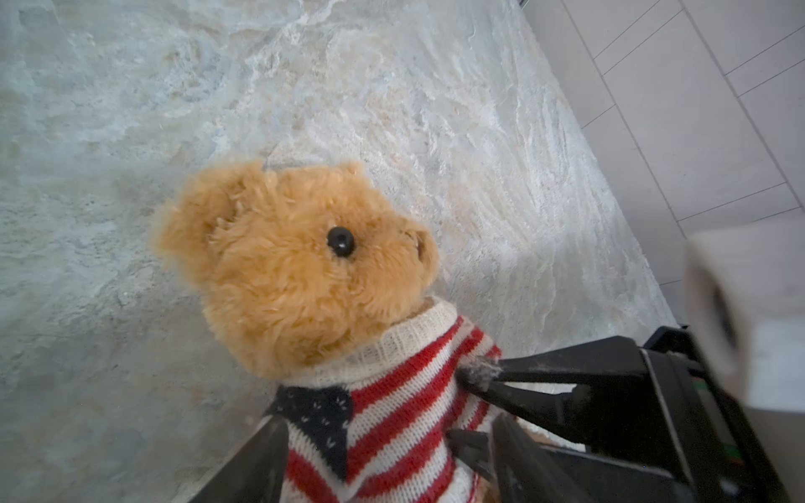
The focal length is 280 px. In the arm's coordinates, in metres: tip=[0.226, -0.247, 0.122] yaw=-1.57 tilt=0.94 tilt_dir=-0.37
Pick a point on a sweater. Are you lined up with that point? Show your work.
Sweater: at (370, 413)
Going straight down, the gripper lands at: (355, 423)
Offset right in the image ≈ 0.006 m
Offset up in the image ≈ 0.004 m
Image right, in the arm's axes = (cos(yaw), sin(yaw)) = (cos(-1.57), sin(-1.57)) = (0.001, -1.000)
Image up, in the arm's axes = (-sin(yaw), cos(yaw)) = (1.000, 0.001)
Move = offset right × image right + offset up × image up = 0.006 × (0.001, -1.000) + 0.004 × (1.000, 0.001) = (0.004, -0.006) m
Goal = tip + move = (0.226, -0.247) + (0.004, -0.006) = (0.230, -0.253) m
Distance to move = √(0.004² + (-0.006)²) = 0.007 m
Lined up (within 0.02 m)? 0.007 < 0.02, so yes
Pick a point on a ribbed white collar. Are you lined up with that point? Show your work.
Ribbed white collar: at (412, 334)
Going straight down, the gripper lands at: (355, 423)
Offset right in the image ≈ 0.026 m
Offset up in the image ≈ 0.036 m
Image right, in the arm's axes = (cos(yaw), sin(yaw)) = (cos(-1.57), sin(-1.57)) = (0.001, -1.000)
Image up, in the arm's axes = (-sin(yaw), cos(yaw)) = (1.000, 0.001)
Move = offset right × image right + offset up × image up = 0.026 × (0.001, -1.000) + 0.036 × (1.000, 0.001) = (0.036, -0.026) m
Goal = tip + move = (0.226, -0.247) + (0.036, -0.026) = (0.262, -0.273) m
Distance to move = √(0.036² + (-0.026)²) = 0.044 m
Lined up (within 0.02 m)? 0.044 ≥ 0.02, so no
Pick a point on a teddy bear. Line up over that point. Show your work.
Teddy bear: at (311, 269)
Going straight down, the gripper lands at: (355, 423)
Offset right in the image ≈ -0.026 m
Offset up in the image ≈ 0.056 m
Image right, in the arm's axes = (cos(yaw), sin(yaw)) = (cos(-1.57), sin(-1.57)) = (0.001, -1.000)
Image up, in the arm's axes = (-sin(yaw), cos(yaw)) = (1.000, 0.001)
Move = offset right × image right + offset up × image up = -0.026 × (0.001, -1.000) + 0.056 × (1.000, 0.001) = (0.056, 0.026) m
Goal = tip + move = (0.226, -0.247) + (0.056, 0.026) = (0.282, -0.221) m
Distance to move = √(0.056² + 0.026²) = 0.062 m
Lined up to begin with (within 0.02 m)? 0.062 ≥ 0.02, so no
